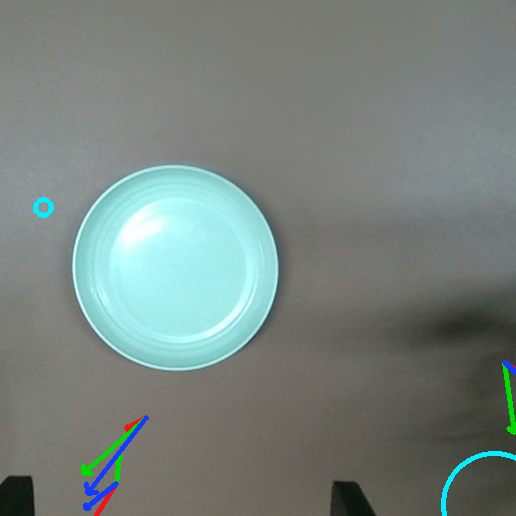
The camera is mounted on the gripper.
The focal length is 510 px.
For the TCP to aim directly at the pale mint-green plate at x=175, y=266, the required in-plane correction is 1 inch left and 3 inches up.
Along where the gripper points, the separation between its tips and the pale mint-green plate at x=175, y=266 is 14 inches.
